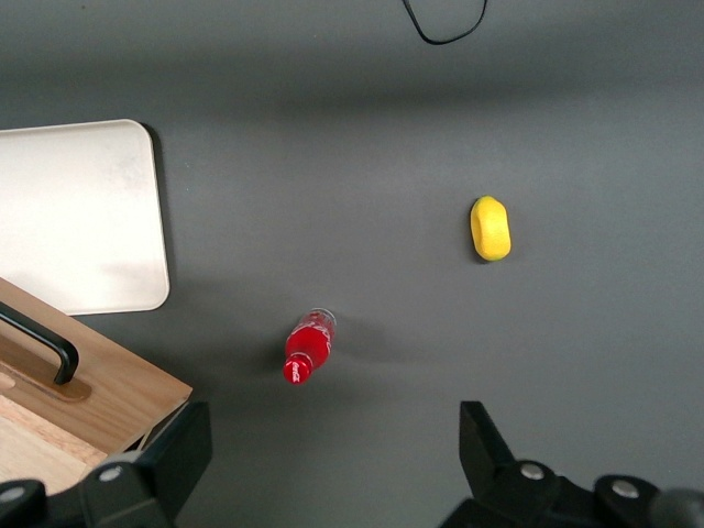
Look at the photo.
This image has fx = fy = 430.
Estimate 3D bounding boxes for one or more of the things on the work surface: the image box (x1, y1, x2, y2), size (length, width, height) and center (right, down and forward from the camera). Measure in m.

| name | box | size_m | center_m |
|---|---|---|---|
| red bottle | [283, 309, 336, 384] | [0.044, 0.043, 0.191] | [-0.047, 0.087, 0.519] |

